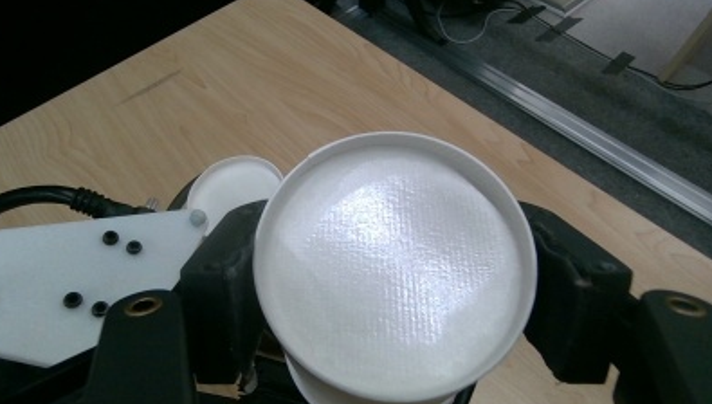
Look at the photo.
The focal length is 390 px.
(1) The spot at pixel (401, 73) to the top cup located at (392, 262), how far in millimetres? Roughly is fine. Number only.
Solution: 435
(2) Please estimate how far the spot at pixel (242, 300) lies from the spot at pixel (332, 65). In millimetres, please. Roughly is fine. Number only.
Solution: 455
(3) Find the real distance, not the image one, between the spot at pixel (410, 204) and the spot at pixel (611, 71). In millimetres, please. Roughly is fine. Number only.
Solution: 1626
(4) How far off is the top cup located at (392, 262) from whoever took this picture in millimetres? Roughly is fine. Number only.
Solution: 76
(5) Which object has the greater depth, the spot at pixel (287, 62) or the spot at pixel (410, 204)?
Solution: spot at pixel (287, 62)
